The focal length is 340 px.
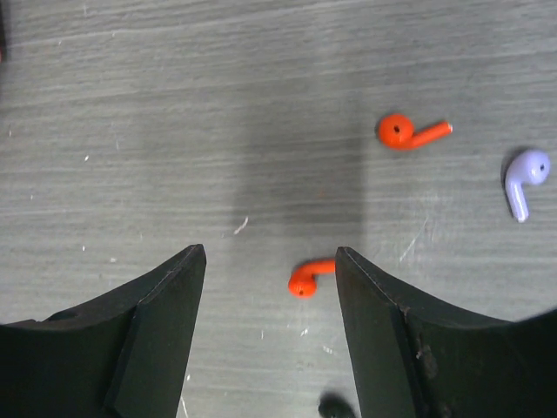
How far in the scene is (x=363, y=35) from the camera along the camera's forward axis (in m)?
0.16

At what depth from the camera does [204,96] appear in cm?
18.0

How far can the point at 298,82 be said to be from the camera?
17.0 cm

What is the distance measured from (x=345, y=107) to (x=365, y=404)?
0.13 m

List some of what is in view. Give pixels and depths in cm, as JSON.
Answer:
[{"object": "tiny orange-red earbud", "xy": [307, 277], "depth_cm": 18.6}]

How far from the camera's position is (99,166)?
0.20 meters

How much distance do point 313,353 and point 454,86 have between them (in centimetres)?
16.0

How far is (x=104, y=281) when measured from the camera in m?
0.22

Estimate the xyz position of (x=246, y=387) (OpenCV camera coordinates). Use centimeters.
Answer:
(-1.7, 11.0, 21.5)

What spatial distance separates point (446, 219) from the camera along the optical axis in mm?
171

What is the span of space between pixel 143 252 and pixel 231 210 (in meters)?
0.06

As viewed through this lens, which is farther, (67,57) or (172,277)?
(67,57)

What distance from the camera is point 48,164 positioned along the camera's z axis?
0.679 ft

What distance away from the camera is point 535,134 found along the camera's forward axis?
0.511ft

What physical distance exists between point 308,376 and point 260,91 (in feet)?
0.54

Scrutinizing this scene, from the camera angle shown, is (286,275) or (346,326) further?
(286,275)

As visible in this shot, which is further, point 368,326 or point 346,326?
point 346,326

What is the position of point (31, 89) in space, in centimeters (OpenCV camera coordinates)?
(-14.2, -7.2, 19.8)
